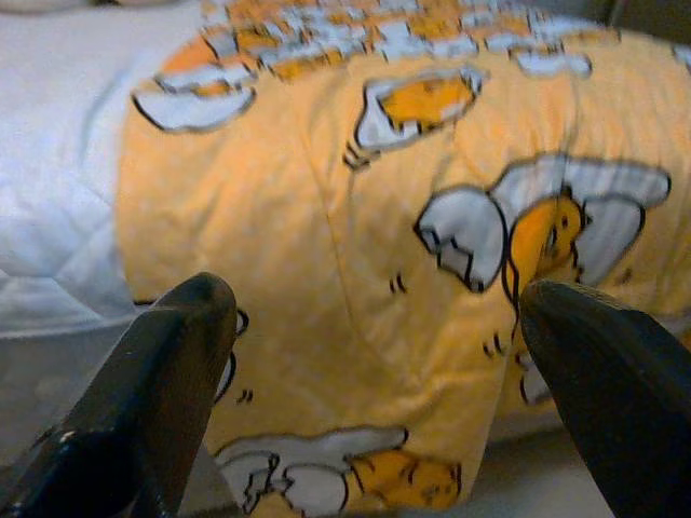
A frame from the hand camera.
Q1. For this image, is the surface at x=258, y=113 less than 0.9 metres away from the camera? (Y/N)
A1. Y

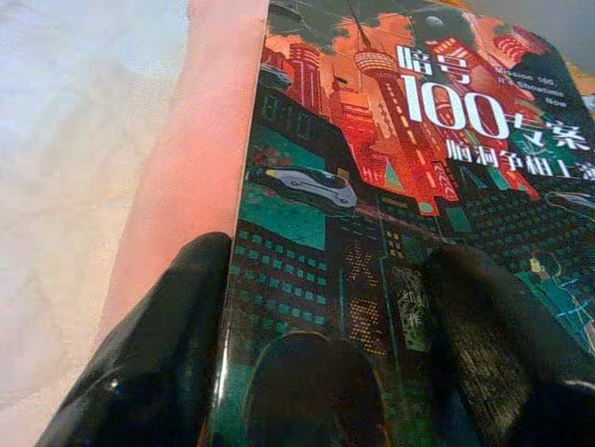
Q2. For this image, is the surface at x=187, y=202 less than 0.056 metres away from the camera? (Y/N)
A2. N

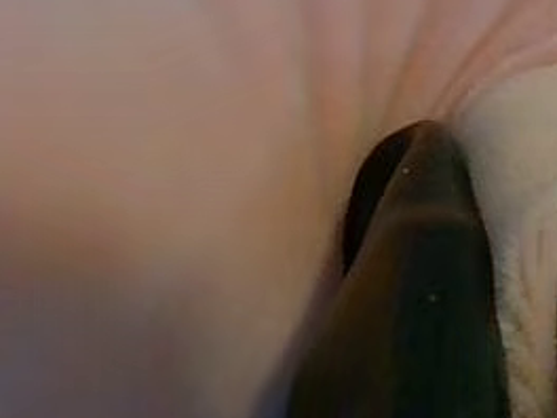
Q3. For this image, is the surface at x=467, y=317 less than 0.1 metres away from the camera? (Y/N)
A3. Y

